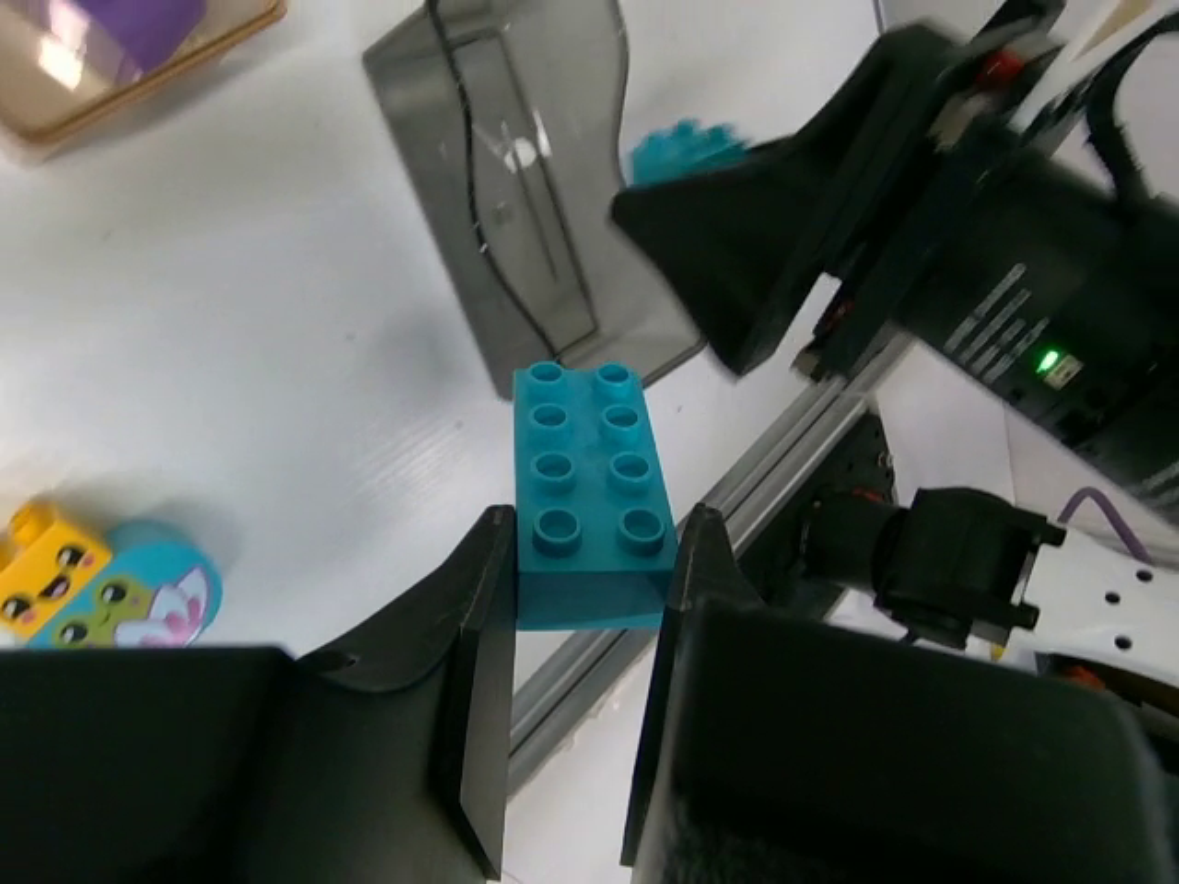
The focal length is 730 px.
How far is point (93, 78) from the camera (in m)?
0.223
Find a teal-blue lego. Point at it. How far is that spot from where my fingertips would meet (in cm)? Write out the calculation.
Where the fingertips would meet: pixel (559, 529), depth ≈ 14.9 cm
Teal-blue lego: pixel (595, 542), depth ≈ 13.7 cm
Ahead = object depth - fingertip depth = 13.7 - 14.9 = -1.2 cm
Right of the fingertips ≈ 0.7 cm
Down from the fingertips ≈ 0.1 cm
Distance = sqrt(ahead^2 + right^2 + down^2) = sqrt((-1.2)^2 + 0.7^2 + 0.1^2) = 1.4 cm
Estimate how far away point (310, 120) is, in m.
0.266
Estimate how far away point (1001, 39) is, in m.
0.164
